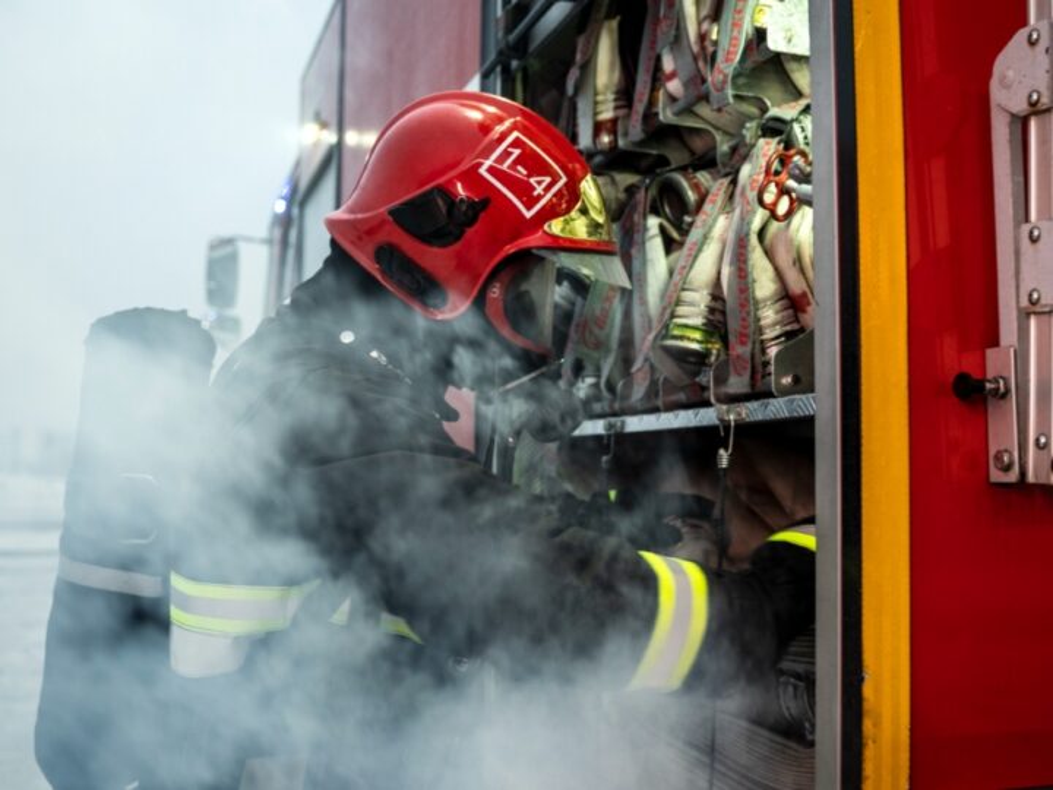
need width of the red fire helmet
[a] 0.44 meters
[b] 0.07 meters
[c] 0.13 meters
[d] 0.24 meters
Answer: [d]
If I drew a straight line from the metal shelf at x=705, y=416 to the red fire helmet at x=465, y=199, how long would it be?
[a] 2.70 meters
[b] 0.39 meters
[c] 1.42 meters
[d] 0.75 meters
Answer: [b]
